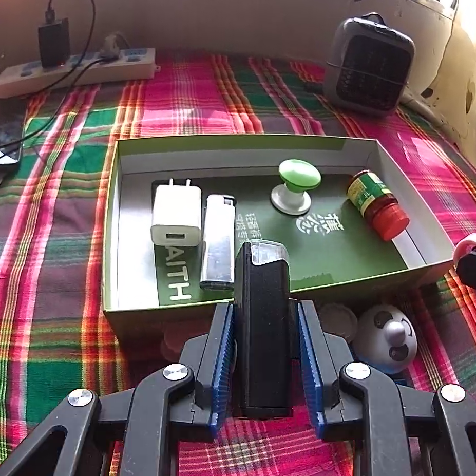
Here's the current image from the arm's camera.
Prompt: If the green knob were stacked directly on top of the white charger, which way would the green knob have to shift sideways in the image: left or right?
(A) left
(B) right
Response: (A) left

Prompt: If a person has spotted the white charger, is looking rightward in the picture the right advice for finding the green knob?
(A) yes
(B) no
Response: (A) yes

